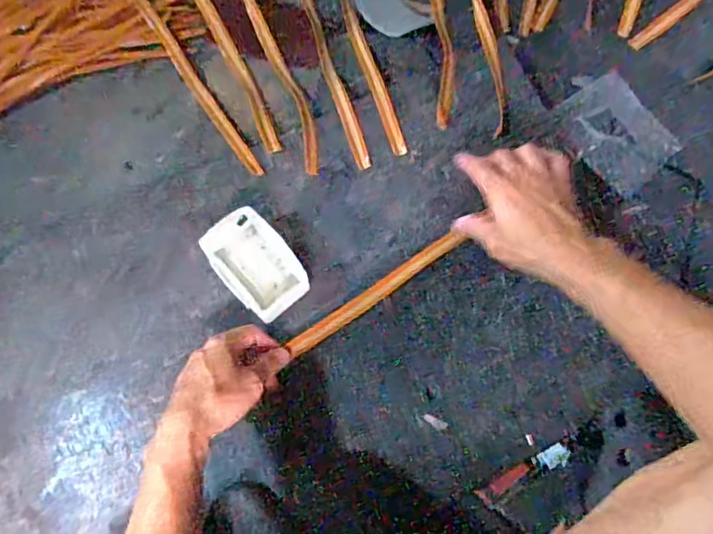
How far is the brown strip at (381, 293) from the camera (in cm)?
55.4
